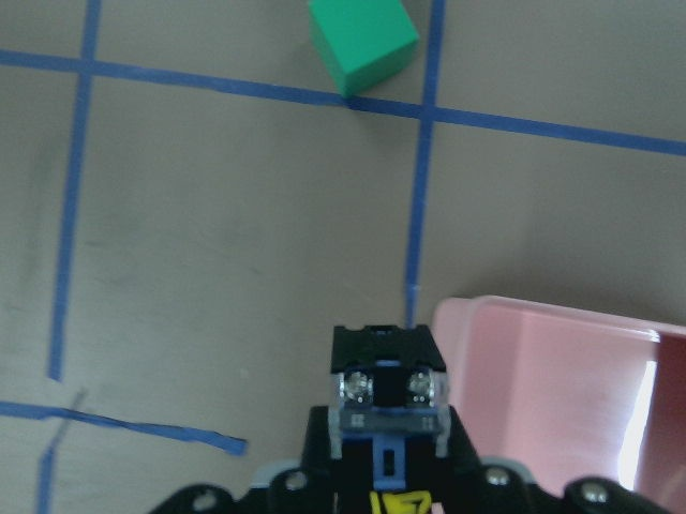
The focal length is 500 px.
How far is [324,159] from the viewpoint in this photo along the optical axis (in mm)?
345

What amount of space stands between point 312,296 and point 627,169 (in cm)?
24.0

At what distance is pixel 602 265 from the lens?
0.350 m

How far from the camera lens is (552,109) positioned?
1.145ft

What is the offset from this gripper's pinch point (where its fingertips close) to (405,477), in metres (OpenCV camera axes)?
(0.004, -0.002, -0.033)

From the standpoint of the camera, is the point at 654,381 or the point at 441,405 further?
the point at 654,381

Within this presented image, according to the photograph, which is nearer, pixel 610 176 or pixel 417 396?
pixel 417 396

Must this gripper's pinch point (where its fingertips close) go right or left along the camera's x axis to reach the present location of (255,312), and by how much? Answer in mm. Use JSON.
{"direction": "left", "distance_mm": 73}

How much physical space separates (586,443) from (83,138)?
407 millimetres

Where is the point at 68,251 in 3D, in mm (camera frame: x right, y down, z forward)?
(-189, -5, 340)

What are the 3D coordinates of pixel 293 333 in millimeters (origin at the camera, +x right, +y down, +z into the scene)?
(-35, 52, 344)

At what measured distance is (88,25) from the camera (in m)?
0.341

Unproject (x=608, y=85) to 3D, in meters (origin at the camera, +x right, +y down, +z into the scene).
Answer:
(0.186, -0.123, 0.350)

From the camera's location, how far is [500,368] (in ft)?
1.130

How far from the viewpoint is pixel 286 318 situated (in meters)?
0.344

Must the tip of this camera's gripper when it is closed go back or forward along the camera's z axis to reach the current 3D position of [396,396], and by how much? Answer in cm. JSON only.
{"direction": "back", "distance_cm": 3.4}

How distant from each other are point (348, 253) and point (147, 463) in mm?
200

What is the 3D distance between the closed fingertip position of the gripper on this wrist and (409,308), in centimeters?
19.0

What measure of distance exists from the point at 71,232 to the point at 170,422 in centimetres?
14.7

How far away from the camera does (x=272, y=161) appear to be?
344mm

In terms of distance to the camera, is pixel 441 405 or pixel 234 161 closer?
pixel 441 405

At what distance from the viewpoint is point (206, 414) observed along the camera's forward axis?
0.342 m

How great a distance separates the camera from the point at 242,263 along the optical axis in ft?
1.127

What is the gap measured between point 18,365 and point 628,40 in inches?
18.99

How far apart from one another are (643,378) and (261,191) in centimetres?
29.7
